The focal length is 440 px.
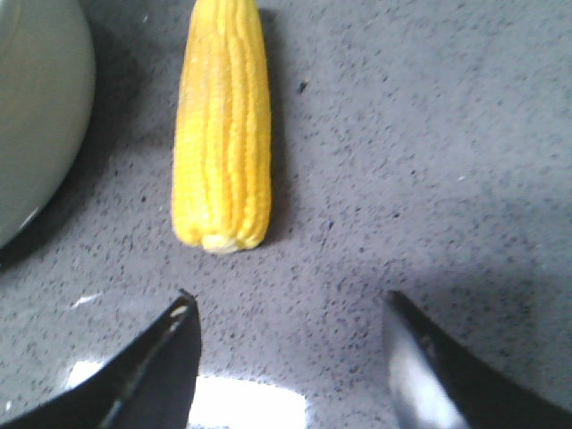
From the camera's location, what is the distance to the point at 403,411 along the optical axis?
0.095 m

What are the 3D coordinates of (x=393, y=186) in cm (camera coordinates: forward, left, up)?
(24.3, -5.8, 1.0)

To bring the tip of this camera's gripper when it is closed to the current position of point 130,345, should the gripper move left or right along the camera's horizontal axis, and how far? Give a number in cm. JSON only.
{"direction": "left", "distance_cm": 3.2}

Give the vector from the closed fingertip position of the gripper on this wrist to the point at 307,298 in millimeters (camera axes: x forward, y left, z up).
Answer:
(117, -9, -18)

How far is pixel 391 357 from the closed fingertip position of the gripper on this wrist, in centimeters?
2.8

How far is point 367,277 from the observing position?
232mm

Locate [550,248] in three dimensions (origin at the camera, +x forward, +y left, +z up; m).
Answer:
(0.221, -0.130, -0.022)

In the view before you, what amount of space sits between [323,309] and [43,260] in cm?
17.0

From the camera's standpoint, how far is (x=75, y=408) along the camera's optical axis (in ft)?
0.221

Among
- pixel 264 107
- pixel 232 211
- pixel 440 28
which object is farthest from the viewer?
pixel 440 28

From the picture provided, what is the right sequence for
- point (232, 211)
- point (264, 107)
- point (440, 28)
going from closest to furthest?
point (232, 211) → point (264, 107) → point (440, 28)

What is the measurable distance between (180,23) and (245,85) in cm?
10.5

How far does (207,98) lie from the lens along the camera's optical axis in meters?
0.223

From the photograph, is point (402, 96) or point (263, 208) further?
point (402, 96)

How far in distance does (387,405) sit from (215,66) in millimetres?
190

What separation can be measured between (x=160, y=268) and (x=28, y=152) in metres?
0.092

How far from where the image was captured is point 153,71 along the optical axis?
0.291 m

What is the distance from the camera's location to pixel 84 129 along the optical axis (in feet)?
0.876

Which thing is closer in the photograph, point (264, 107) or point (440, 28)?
point (264, 107)

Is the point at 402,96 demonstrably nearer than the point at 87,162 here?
Yes

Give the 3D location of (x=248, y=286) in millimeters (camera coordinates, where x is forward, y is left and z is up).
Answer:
(241, 23, -45)

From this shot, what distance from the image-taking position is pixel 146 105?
28.4 cm

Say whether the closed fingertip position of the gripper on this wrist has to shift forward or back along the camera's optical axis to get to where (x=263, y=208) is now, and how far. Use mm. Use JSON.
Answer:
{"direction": "forward", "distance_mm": 102}

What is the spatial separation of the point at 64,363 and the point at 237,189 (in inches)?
5.60

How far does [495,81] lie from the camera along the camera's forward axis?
249 millimetres

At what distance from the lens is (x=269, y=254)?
0.244 meters

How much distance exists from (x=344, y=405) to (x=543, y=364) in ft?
0.315
